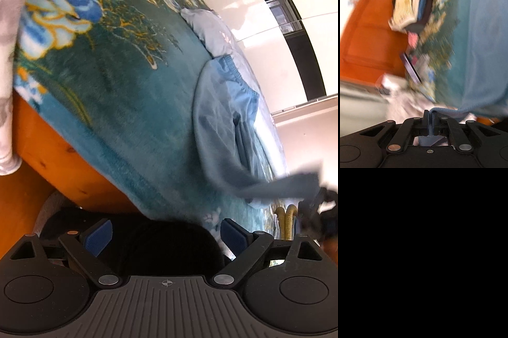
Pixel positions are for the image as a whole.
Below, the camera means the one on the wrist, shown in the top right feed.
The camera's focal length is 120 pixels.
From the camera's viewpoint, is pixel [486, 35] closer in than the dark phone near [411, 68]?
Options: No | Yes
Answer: Yes
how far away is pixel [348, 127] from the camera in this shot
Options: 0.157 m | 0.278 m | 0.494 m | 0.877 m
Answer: 0.877 m
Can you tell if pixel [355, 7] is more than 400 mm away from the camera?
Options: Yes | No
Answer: Yes
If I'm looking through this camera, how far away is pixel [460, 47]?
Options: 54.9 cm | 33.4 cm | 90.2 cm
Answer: 33.4 cm
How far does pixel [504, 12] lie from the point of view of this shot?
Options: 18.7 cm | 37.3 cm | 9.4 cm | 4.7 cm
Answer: 18.7 cm
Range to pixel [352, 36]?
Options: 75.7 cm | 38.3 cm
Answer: 75.7 cm
